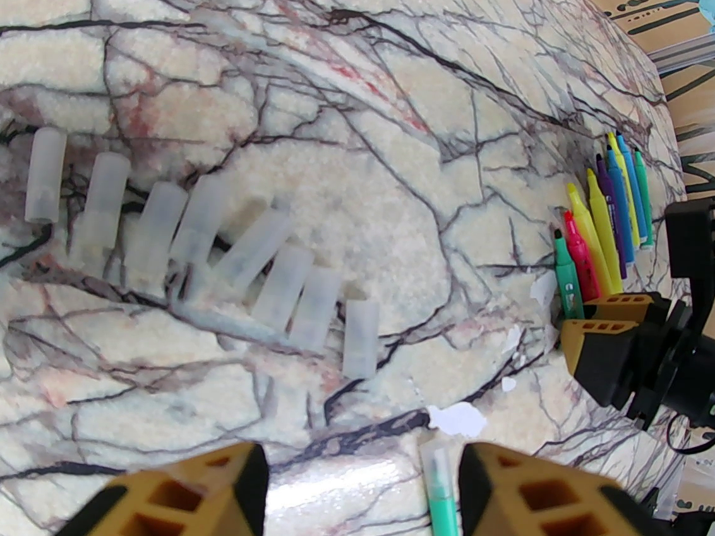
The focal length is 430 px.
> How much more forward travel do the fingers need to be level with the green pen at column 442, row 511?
approximately 5.2 centimetres
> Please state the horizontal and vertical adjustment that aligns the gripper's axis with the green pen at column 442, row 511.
5.3 centimetres right, 14.4 centimetres down
